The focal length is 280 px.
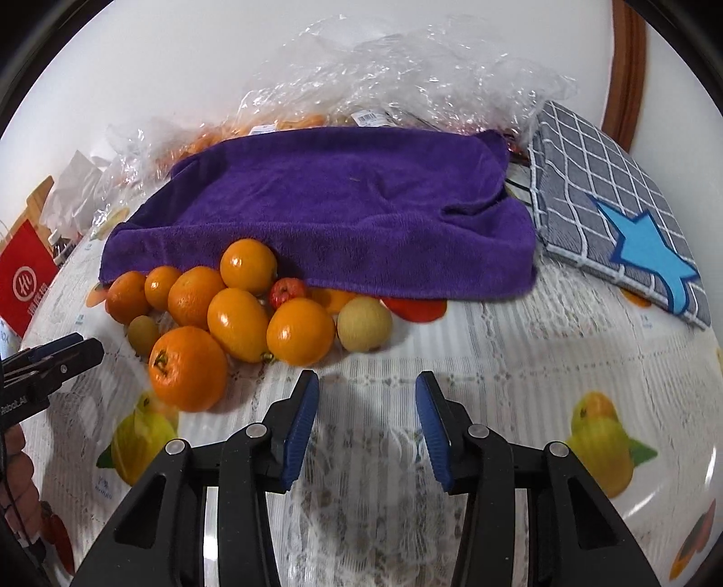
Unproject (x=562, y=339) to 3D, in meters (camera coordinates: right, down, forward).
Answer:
(0.117, 0.019, 0.136)

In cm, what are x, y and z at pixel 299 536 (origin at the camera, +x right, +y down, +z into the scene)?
(-2.8, 9.4, 8.3)

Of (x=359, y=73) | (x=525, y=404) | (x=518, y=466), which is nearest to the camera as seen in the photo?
(x=518, y=466)

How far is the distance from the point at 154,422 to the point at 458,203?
239 millimetres

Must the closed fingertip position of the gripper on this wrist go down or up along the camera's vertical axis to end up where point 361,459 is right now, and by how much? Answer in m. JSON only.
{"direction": "down", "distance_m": 0.028}

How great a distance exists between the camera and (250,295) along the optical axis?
0.443 feet

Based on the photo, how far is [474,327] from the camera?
0.146 metres

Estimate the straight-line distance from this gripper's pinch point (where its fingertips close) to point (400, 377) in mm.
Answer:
15

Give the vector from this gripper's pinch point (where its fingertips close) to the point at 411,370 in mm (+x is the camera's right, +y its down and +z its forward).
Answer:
(21, -6, 3)

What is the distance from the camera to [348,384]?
0.423 ft

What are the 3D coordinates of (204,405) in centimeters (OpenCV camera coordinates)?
(-7.5, 4.6, 10.8)

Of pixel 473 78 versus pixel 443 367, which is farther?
pixel 473 78

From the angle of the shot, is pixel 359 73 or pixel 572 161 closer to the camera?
pixel 572 161

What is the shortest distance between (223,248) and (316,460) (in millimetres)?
135

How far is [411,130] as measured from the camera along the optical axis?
0.260 m

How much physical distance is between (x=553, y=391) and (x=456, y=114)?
334mm

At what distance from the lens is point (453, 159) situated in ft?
0.827

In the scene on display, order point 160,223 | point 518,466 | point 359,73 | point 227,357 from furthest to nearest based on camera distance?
1. point 359,73
2. point 160,223
3. point 227,357
4. point 518,466

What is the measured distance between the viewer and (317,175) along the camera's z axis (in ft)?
0.836

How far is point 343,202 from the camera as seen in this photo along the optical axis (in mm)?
217

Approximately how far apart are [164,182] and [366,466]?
43.8 cm

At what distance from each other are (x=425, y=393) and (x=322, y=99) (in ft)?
1.364

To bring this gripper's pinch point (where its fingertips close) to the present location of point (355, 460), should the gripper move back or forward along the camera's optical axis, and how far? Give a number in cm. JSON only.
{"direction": "back", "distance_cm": 2.3}

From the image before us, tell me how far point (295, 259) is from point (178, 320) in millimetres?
80

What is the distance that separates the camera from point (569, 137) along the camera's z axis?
0.765 ft

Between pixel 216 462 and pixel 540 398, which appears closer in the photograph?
pixel 216 462

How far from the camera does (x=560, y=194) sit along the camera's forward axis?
208 mm
